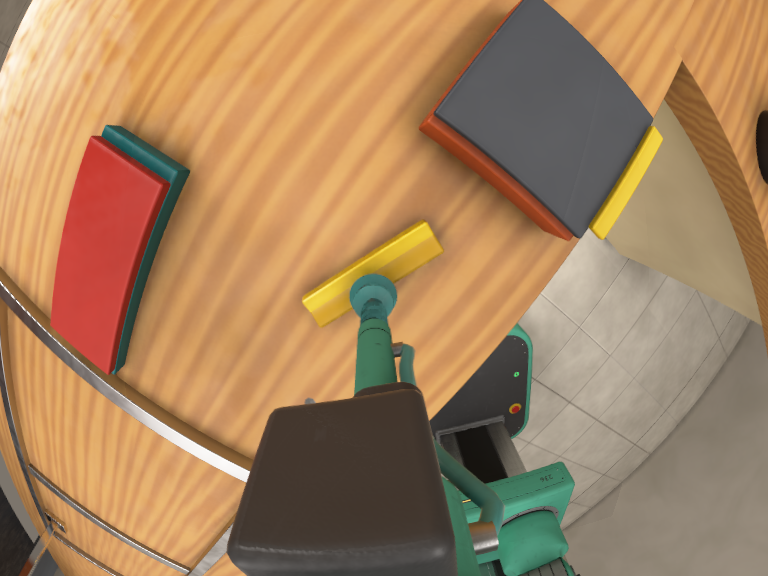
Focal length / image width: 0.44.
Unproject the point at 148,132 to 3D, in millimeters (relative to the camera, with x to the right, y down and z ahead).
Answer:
(-191, -126, 207)

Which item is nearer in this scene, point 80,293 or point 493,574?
point 80,293

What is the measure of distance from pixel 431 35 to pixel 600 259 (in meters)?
1.390

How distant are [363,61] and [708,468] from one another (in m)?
2.864

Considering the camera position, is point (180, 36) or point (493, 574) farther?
point (493, 574)

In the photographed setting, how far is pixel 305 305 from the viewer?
0.250 meters

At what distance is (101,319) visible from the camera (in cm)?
22.2

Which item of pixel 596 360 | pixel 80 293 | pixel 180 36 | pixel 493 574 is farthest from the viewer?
pixel 596 360

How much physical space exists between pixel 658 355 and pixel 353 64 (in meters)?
2.112

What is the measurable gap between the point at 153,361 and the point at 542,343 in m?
1.450

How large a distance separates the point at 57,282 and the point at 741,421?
3.080m

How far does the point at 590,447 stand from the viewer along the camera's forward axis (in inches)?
65.80

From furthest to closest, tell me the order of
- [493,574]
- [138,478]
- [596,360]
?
[596,360]
[493,574]
[138,478]

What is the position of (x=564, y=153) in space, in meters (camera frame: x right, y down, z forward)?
(0.116, -0.086, 0.183)

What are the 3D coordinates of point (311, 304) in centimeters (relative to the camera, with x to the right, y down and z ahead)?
(-5.4, 1.2, 25.0)

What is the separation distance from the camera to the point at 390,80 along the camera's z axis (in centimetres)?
20.9

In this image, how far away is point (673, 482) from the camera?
58.85 inches

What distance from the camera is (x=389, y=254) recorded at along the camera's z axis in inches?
9.44

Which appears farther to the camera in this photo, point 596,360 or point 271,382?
point 596,360

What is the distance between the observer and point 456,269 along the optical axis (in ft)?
0.851

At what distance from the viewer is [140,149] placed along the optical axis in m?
0.192

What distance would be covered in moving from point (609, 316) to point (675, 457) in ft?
5.135

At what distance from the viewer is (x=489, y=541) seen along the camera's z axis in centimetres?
6.1
